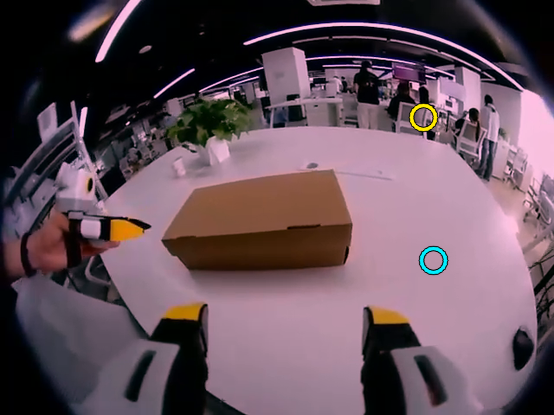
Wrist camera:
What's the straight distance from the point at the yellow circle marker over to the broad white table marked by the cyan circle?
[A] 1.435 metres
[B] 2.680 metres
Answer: [B]
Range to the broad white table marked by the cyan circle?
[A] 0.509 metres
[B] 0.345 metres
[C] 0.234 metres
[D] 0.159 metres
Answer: [C]
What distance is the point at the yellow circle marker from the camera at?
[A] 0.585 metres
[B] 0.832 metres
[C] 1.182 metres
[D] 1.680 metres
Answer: [D]
